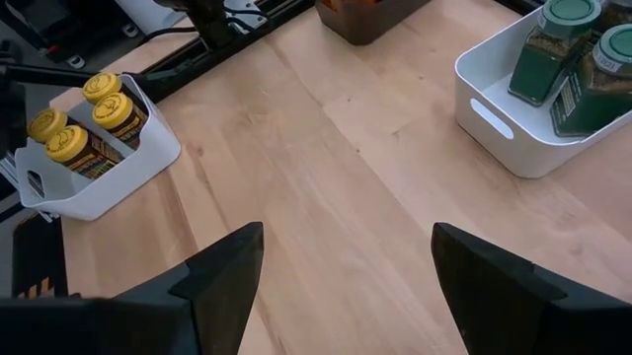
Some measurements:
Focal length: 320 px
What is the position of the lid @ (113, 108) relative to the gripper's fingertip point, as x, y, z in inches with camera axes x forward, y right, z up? (11.6, -10.6, 4.2)
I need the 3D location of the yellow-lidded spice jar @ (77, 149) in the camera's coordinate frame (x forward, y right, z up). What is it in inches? (15.2, -11.4, 1.4)
